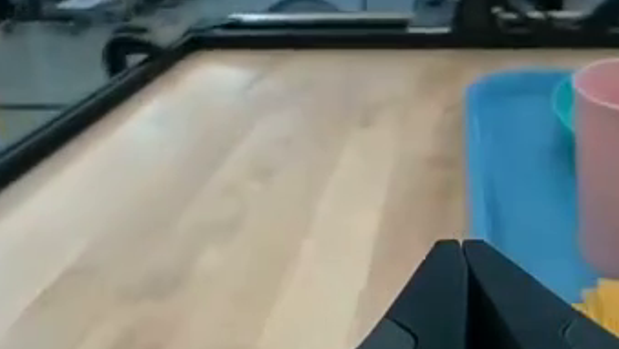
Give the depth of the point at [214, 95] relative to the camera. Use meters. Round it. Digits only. 0.65
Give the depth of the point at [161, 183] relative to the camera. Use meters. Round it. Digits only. 0.49
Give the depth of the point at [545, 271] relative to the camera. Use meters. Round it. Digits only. 0.34
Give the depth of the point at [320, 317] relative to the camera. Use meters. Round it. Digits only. 0.33
